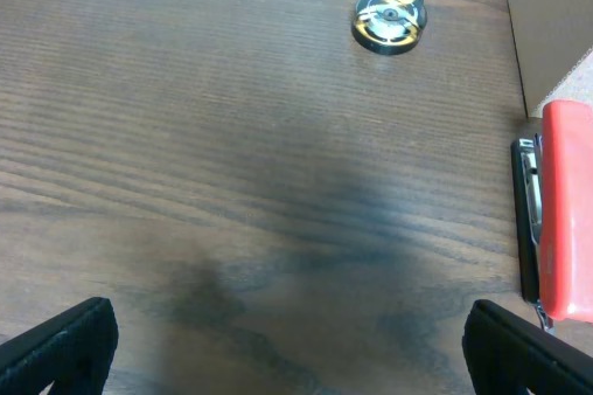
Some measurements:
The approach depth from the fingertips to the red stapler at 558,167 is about 3.2 inches.
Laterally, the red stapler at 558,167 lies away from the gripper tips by 4.7 inches to the right.
